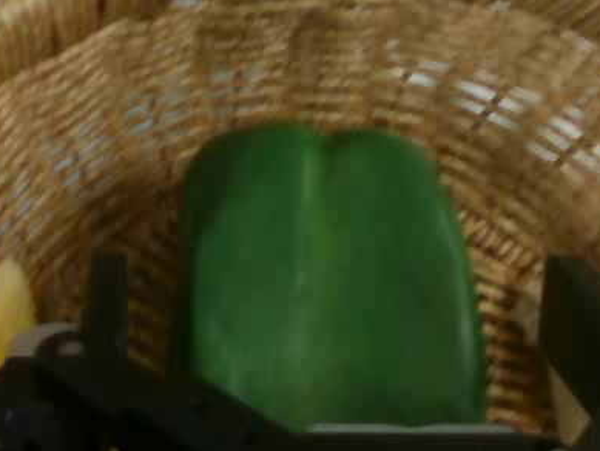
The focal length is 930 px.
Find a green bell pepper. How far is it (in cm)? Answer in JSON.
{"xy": [332, 272], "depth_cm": 18.6}
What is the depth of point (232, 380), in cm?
17.8
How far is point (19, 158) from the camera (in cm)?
21.9
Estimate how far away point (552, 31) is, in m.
0.22
